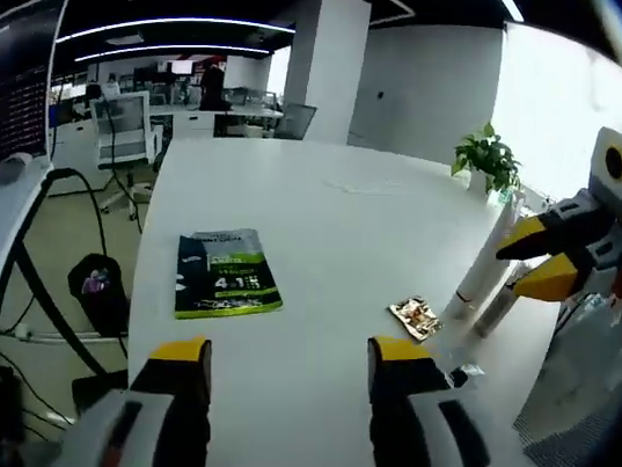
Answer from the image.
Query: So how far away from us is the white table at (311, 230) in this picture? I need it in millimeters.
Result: roughly 414 millimeters
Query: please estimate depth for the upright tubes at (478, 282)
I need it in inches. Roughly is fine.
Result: roughly 10 inches
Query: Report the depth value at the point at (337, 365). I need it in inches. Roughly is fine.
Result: roughly 8 inches
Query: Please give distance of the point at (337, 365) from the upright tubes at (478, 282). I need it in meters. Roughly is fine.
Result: roughly 0.20 meters
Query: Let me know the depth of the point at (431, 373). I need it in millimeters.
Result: roughly 71 millimeters
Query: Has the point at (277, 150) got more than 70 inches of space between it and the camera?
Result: nope
